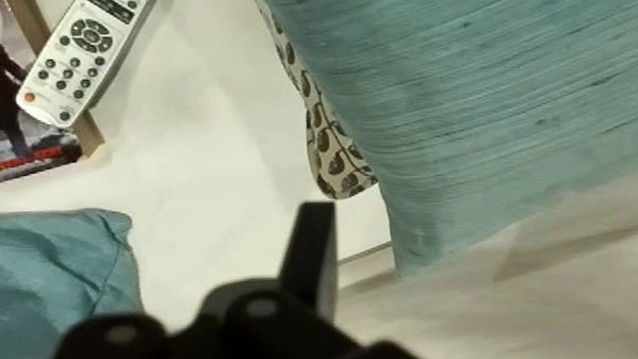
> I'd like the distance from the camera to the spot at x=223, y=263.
about 0.701 metres
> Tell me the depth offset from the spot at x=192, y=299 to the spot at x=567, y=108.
about -0.401 metres
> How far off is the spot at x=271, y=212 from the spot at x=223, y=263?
about 0.070 metres
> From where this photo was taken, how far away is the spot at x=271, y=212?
about 0.670 metres
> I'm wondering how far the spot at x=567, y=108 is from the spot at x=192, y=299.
about 0.477 metres
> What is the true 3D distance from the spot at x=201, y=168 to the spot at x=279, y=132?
about 0.076 metres
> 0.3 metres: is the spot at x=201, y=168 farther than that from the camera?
yes
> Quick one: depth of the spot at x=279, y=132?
about 0.636 metres
